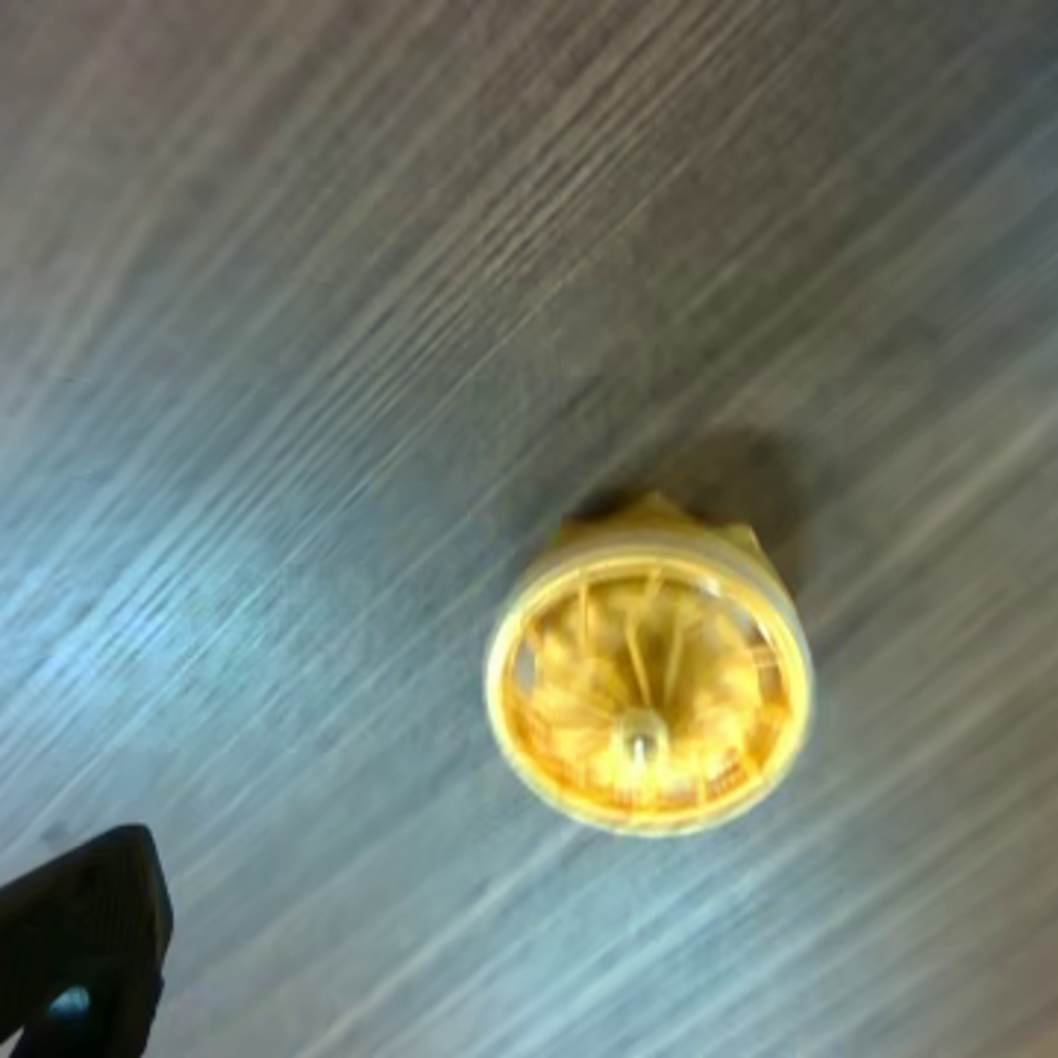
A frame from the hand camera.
In camera coordinates, the yellow toy @ 645,659 has a depth of 0.145 m.
In reality, the yellow toy @ 645,659 is 0.051 m wide.
